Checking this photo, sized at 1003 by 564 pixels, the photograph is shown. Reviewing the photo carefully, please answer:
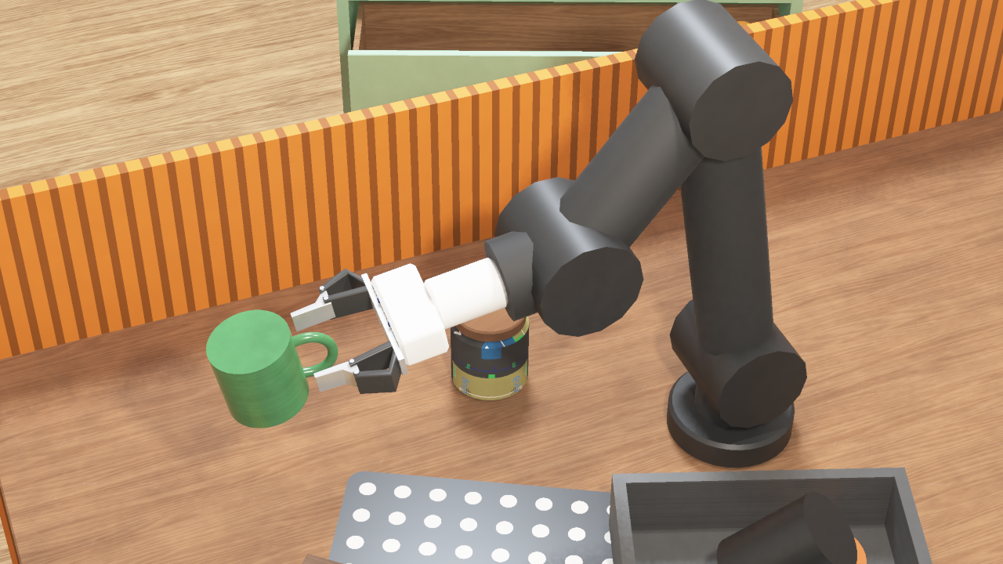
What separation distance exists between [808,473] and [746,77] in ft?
1.48

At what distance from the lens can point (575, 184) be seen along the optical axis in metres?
1.65

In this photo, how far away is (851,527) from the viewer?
1835 mm

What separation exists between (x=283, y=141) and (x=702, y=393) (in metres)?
0.55

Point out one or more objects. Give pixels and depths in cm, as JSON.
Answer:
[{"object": "mug", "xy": [263, 366], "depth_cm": 158.6}]

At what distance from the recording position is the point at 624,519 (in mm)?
1746

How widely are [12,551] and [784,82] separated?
1.20 metres

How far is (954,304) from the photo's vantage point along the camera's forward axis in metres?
2.11

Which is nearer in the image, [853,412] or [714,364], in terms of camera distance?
[714,364]

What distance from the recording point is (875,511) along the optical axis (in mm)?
1825

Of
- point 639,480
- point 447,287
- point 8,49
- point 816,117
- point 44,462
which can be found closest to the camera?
point 447,287

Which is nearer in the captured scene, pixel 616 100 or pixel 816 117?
pixel 616 100

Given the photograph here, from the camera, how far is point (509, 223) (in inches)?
66.03

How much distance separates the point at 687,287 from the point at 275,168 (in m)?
0.52

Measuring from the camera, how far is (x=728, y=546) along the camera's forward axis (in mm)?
1685

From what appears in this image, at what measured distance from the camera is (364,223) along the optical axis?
2113 mm

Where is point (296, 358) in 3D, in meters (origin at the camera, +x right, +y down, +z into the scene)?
(-0.189, 0.070, 1.625)

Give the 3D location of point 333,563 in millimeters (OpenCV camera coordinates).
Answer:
(-165, 276, 1725)
